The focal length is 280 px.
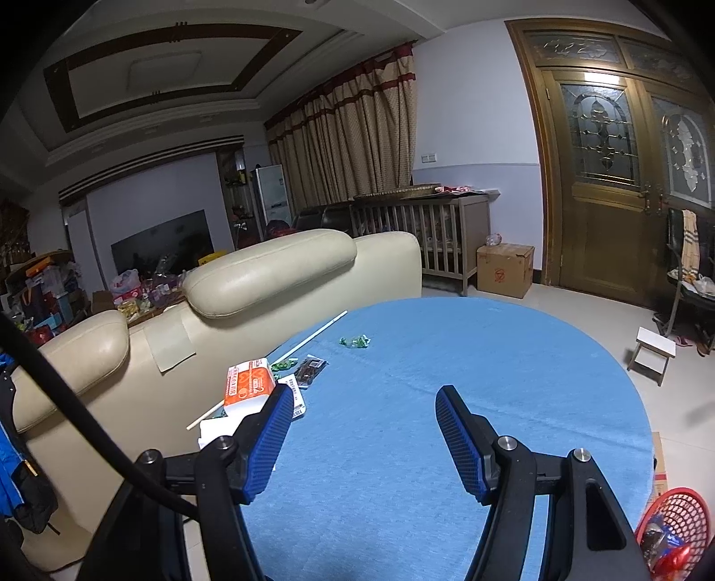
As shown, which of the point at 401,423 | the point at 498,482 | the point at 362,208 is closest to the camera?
the point at 498,482

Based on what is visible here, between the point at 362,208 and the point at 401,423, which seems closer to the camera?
the point at 401,423

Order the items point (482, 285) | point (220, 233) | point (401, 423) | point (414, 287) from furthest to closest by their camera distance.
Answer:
point (220, 233)
point (482, 285)
point (414, 287)
point (401, 423)

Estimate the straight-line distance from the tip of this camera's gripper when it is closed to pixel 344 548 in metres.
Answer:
0.267

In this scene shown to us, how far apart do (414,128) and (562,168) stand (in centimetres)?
158.1

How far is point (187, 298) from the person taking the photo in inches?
23.64

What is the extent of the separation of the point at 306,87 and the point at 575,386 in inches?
175.48

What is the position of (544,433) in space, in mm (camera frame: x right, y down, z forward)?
(285, 185, 329)

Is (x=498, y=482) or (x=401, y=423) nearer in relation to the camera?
(x=498, y=482)

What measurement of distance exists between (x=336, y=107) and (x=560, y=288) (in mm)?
3404

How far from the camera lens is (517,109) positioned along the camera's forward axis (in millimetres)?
1628

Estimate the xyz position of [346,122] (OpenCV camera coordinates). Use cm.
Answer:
(-20.1, -243.1, 285.8)

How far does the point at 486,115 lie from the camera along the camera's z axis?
1854 millimetres

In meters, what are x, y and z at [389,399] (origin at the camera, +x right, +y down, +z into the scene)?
(0.050, 0.153, 0.477)

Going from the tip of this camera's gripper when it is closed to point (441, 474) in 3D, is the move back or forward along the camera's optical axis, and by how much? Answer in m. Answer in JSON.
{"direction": "forward", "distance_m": 0.191}

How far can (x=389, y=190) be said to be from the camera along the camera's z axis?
2.973m

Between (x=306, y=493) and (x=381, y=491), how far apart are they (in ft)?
0.341

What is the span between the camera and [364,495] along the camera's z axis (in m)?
0.310

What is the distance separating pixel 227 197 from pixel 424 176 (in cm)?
322.6

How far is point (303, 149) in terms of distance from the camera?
3.586m

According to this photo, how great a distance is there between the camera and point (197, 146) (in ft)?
10.545

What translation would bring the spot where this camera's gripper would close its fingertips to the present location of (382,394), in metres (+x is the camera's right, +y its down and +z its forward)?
(0.037, 0.111, 0.366)

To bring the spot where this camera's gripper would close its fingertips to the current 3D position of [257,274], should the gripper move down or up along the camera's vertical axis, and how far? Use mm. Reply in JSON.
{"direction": "up", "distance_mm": 137}

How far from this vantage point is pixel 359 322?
0.772m

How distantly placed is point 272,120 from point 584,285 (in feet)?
16.916

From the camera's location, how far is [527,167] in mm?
1847

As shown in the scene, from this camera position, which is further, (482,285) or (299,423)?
(482,285)
